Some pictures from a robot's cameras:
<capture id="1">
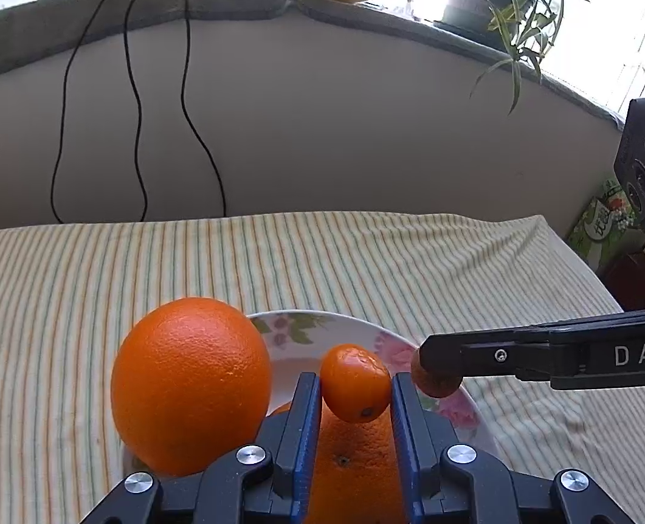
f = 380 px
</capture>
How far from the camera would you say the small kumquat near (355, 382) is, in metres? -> 0.108 m
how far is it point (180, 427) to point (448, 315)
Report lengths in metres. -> 0.222 m
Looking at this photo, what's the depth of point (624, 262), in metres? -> 0.626 m
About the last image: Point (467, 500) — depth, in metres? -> 0.061 m
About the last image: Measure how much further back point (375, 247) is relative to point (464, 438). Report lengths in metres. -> 0.155 m
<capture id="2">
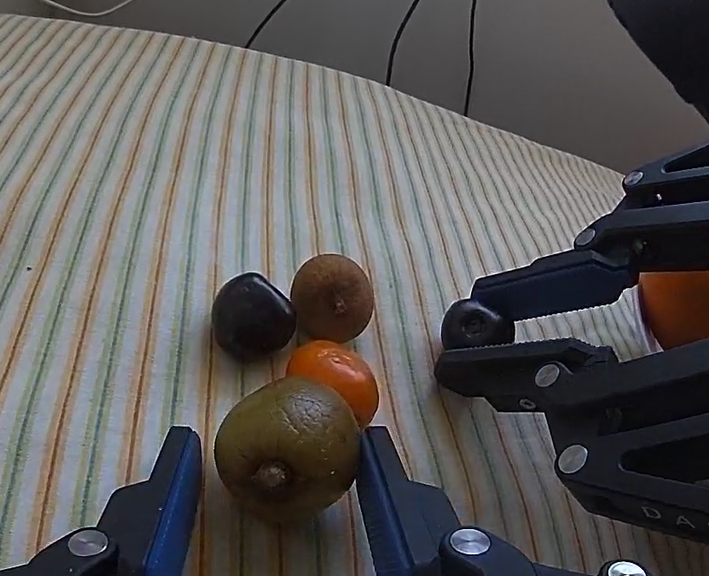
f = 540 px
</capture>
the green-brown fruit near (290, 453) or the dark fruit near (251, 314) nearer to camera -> the green-brown fruit
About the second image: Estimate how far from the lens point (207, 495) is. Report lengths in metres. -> 0.115 m
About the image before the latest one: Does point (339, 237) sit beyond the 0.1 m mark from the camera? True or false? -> true
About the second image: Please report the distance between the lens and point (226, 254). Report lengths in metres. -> 0.173 m
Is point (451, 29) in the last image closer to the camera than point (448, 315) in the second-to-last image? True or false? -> false
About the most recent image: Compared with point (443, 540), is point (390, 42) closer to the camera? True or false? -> false
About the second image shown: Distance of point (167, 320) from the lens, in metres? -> 0.145 m
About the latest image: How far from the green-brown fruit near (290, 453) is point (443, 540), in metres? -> 0.037 m
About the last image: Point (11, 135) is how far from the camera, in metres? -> 0.175 m
